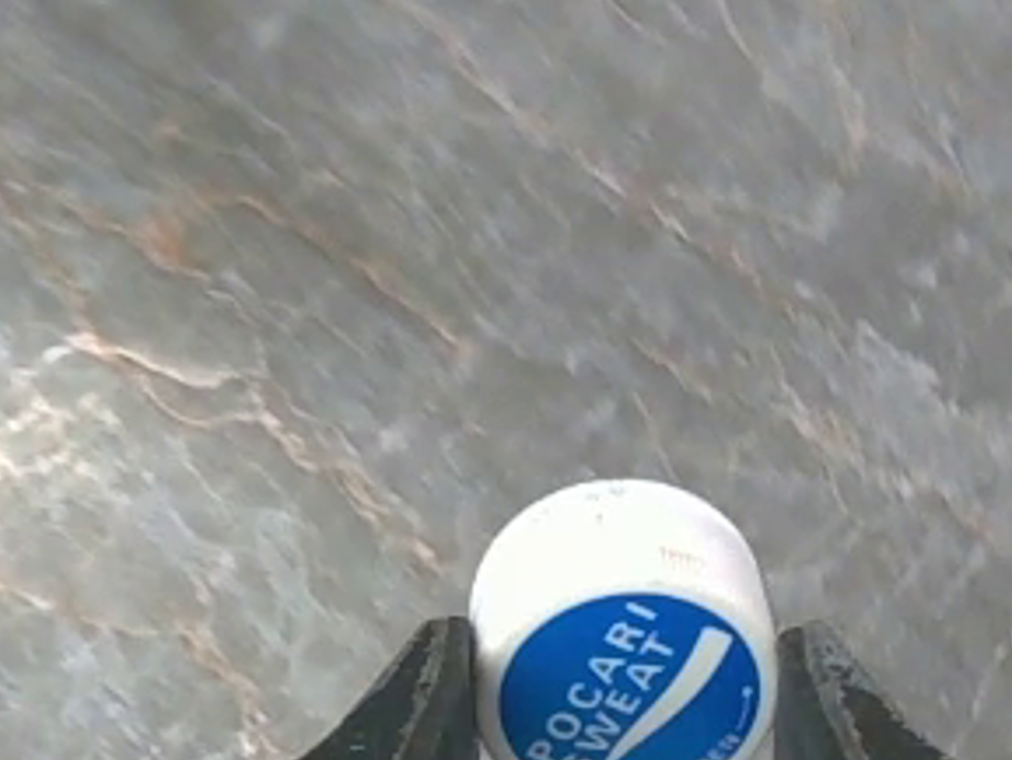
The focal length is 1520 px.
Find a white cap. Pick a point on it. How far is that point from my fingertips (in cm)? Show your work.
Where the fingertips would meet: at (631, 652), depth: about 15.0 cm
White cap: at (618, 597), depth: about 13.5 cm
Ahead = object depth - fingertip depth = 13.5 - 15.0 = -1.5 cm
Right of the fingertips: about -0.1 cm
Down from the fingertips: about -0.6 cm
Distance = sqrt(ahead^2 + right^2 + down^2) = sqrt((-1.5)^2 + (-0.1)^2 + (-0.6)^2) = 1.6 cm
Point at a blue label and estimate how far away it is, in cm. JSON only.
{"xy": [628, 688], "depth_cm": 13.9}
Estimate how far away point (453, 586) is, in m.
0.321
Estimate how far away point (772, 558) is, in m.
0.325
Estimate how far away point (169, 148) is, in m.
0.322
